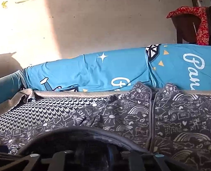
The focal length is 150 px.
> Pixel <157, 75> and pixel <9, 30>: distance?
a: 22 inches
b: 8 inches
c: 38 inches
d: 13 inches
c
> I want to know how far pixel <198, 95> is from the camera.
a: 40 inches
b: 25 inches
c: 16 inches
c
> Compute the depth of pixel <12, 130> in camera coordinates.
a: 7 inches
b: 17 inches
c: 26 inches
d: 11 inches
b
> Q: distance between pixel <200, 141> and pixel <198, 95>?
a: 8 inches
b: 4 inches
a
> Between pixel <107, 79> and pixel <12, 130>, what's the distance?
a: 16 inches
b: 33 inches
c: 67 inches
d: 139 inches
a
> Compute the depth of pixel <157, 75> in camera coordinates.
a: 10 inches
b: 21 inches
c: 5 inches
b
